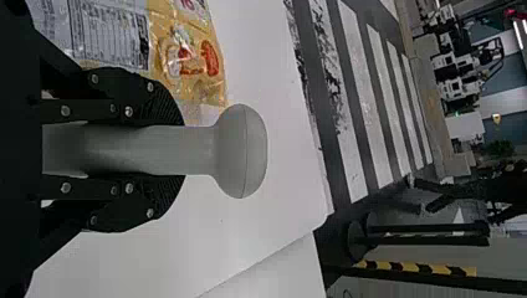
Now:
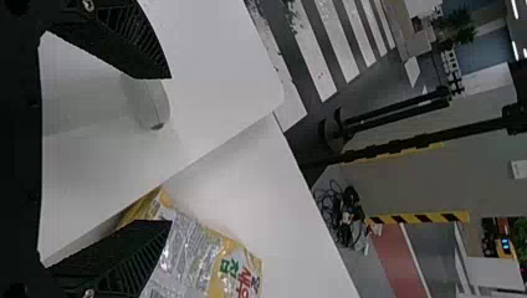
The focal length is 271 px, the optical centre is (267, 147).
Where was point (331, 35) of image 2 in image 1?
[371, 141]
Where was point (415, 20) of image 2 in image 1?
[455, 141]
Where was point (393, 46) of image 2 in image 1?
[430, 162]
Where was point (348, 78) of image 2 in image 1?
[381, 184]
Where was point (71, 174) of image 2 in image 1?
[137, 271]
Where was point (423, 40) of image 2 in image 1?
[461, 161]
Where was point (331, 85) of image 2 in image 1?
[363, 187]
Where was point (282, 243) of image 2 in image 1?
out of view
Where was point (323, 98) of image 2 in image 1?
[353, 199]
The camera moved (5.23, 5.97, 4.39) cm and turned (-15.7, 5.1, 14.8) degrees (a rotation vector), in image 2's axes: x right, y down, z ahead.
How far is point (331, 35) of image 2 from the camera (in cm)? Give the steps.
Match in image 1: (371, 141)
Lens distortion: small
With the camera's turn undone = (371, 141) rotated by (15.7, -5.1, -14.8) degrees = (335, 42)
Disparity in y = 42 − 35 = 7 px, too small to triangulate
Estimated depth ≈ 290.2 cm
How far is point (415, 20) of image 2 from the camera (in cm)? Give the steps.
Match in image 1: (455, 141)
Lens distortion: small
With the camera's turn undone = (455, 141) rotated by (15.7, -5.1, -14.8) degrees = (415, 21)
Disparity in y = 21 − 20 = 1 px, too small to triangulate
Estimated depth ≈ 769.9 cm
